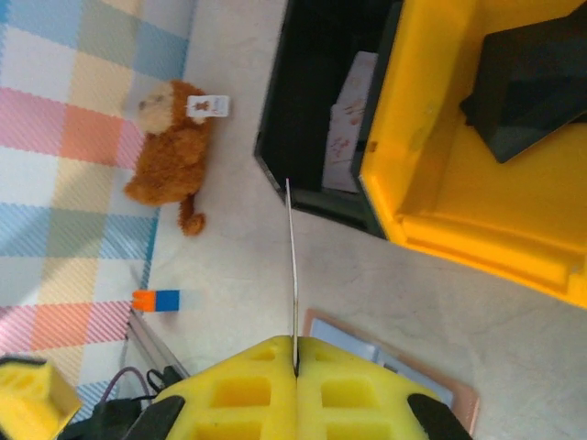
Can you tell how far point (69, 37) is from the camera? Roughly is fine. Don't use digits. Fifty-seven centimetres.
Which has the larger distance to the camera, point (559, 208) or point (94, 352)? Point (94, 352).
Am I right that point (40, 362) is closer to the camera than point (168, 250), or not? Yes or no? Yes.
